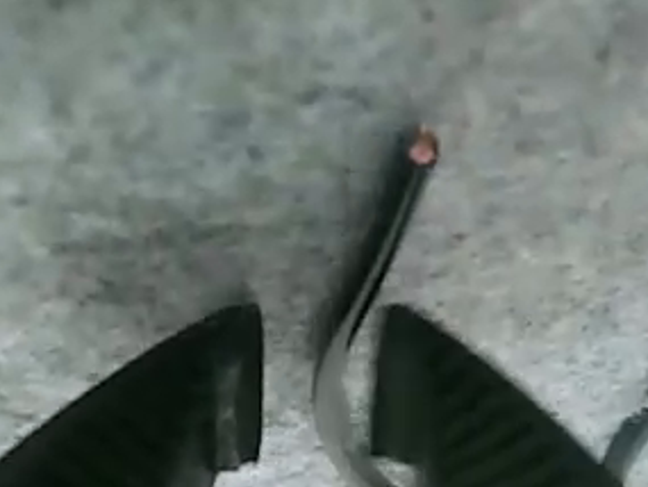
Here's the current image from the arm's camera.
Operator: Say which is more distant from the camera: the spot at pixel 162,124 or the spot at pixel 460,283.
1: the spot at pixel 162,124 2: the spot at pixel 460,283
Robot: 2
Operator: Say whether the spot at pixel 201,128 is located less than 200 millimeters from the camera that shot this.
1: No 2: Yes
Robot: 2
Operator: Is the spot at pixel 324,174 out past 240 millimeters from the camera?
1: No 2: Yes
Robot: 1
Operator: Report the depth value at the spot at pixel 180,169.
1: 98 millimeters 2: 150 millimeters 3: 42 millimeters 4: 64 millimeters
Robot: 1
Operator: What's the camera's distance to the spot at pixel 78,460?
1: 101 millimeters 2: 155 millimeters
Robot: 1
